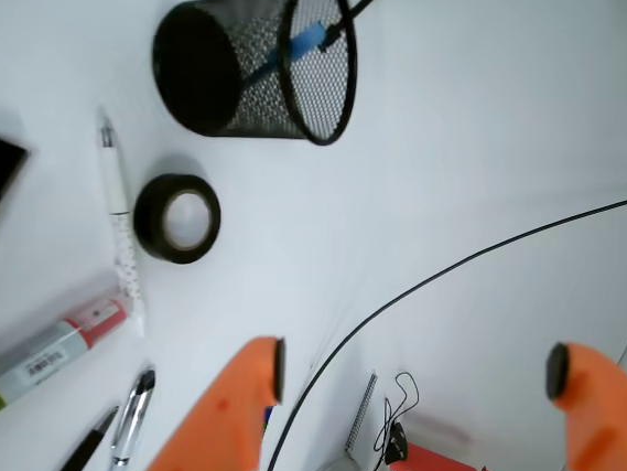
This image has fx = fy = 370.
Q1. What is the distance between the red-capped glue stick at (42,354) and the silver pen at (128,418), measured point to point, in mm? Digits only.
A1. 91

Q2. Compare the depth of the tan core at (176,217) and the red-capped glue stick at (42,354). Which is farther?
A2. tan core

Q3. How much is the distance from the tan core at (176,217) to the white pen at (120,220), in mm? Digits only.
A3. 36

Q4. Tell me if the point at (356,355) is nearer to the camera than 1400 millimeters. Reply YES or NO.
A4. YES

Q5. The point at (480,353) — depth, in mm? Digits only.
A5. 794

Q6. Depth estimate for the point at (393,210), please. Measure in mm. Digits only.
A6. 679

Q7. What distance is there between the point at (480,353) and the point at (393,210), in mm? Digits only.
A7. 389

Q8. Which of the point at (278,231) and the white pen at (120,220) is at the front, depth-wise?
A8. white pen at (120,220)

